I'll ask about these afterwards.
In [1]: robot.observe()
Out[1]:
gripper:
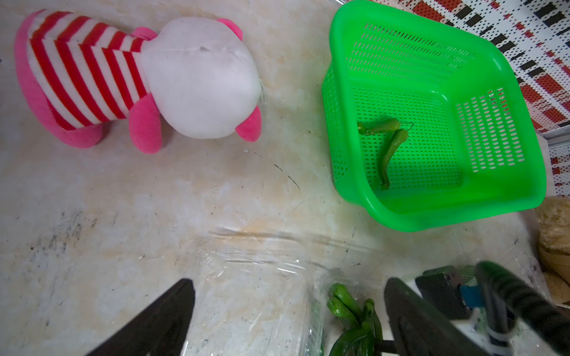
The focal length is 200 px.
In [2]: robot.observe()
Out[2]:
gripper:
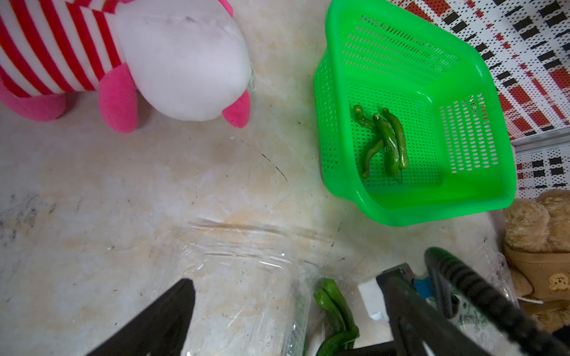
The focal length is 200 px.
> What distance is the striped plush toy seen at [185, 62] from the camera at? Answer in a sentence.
That's 16.3cm.
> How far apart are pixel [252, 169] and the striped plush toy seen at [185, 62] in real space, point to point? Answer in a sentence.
My estimate is 12.4cm.
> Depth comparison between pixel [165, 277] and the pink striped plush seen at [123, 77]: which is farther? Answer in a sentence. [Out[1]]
Pixel [165, 277] sits farther back.
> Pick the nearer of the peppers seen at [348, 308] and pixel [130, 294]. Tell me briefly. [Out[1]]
Pixel [130, 294], it seems.
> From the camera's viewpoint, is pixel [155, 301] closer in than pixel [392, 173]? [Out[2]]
Yes.
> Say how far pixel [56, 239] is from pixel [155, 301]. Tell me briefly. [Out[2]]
Approximately 17.0cm.
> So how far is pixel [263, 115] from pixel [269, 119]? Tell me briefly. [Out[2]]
Somewhere around 0.9cm.
